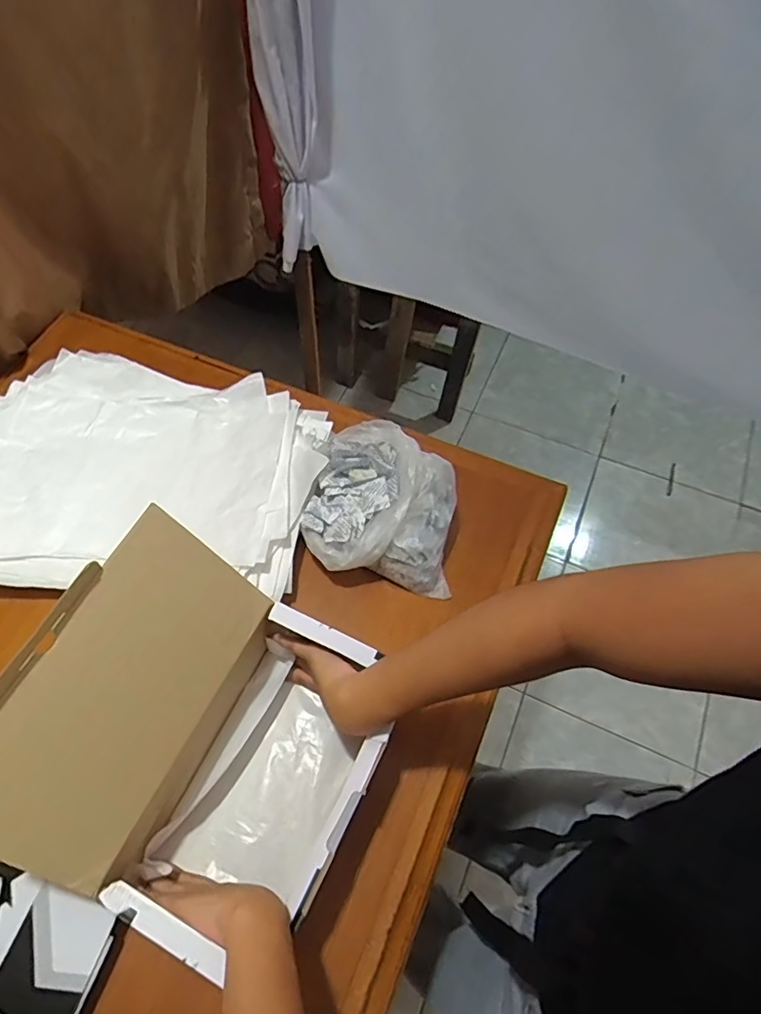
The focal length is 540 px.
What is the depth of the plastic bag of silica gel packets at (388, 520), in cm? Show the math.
Edges: (387, 420), (387, 580)
Physical size ≈ 18.4 cm
Size in pixels = 580 - 420 = 160 px
Distance from the camera = focal length × physical size / size in pixels = 540 × 18.4 / 160 = 62.1 cm
